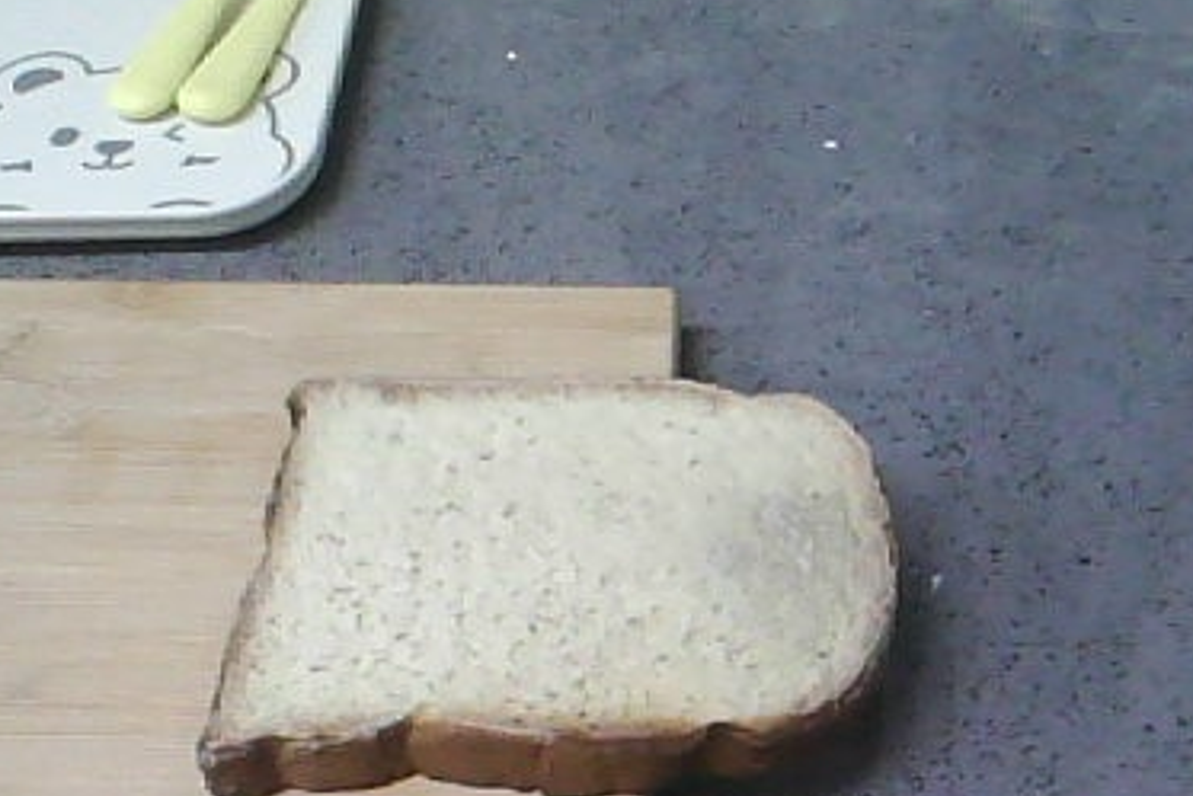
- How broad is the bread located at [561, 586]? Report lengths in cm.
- The bread located at [561, 586]: about 13.5 centimetres.
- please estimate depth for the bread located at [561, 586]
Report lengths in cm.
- 33.0 centimetres.
